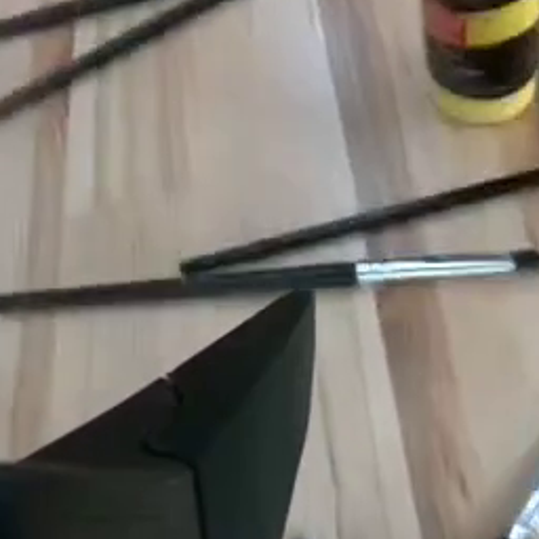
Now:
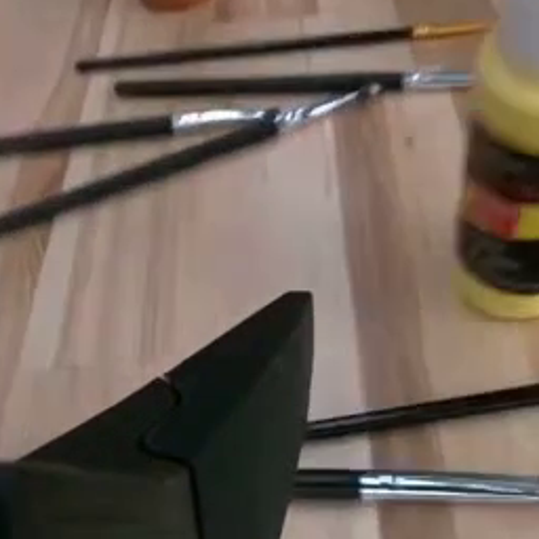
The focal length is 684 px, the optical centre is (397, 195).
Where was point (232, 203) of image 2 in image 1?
[226, 50]
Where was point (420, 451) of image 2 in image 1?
[407, 241]
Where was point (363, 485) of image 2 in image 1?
[359, 272]
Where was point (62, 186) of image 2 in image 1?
[72, 54]
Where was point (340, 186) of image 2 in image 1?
[323, 23]
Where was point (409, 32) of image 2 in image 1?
out of view
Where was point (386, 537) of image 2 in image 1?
[382, 312]
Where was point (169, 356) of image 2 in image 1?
[188, 189]
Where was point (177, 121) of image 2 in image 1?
out of view
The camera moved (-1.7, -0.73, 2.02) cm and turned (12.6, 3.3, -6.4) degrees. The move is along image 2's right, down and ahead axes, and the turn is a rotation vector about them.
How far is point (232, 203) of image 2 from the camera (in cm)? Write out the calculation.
Match in image 1: (226, 50)
Lens distortion: small
Without the rotation = (226, 50) rotated by (-12.6, -3.3, 6.4) degrees = (197, 181)
Parallax in x = 197 − 232 = -35 px
Pixels from centre = 197 − 397 = -200 px
Depth = (focal length × move right − pixels from centre × move ahead) ÷ parallax = (684 × (-1.7) − (-200) × 2.02) ÷ (-35) = (-1162.8 − (-404)) ÷ (-35) = -758.8 ÷ (-35) = 21.7 cm
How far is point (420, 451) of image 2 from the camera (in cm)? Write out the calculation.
Match in image 1: (407, 241)
Lens distortion: small
Without the rotation = (407, 241) rotated by (-12.6, -3.3, 6.4) degrees = (353, 395)
Parallax in x = 353 − 420 = -67 px
Pixels from centre = 353 − 397 = -44 px
Depth = (focal length × move right − pixels from centre × move ahead) ÷ parallax = (684 × (-1.7) − (-44) × 2.02) ÷ (-67) = (-1162.8 − (-88.88)) ÷ (-67) = -1073.92 ÷ (-67) = 16.0 cm
